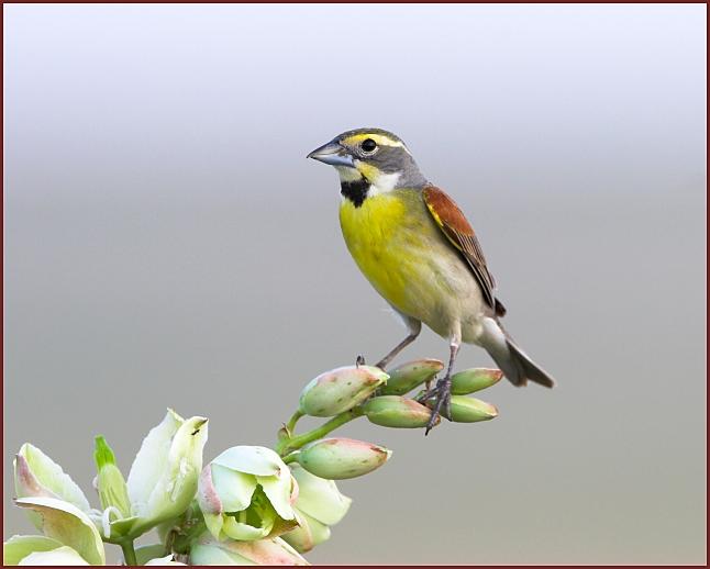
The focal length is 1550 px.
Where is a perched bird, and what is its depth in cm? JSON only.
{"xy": [420, 256], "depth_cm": 65.8}
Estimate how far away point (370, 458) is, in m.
0.414
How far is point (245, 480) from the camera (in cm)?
39.2
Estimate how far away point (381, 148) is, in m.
0.664
